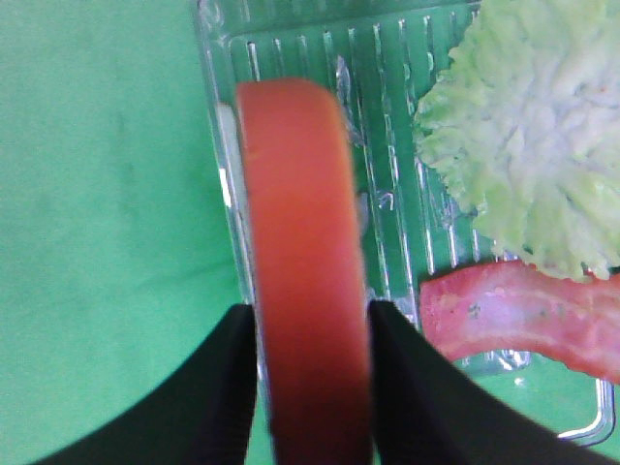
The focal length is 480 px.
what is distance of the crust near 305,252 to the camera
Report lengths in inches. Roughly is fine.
4

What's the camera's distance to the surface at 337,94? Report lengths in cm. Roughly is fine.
21

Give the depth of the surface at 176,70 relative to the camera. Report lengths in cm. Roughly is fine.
20

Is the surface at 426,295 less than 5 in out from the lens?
nope

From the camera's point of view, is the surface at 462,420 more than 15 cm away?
nope

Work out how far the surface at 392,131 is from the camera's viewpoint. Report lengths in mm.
213

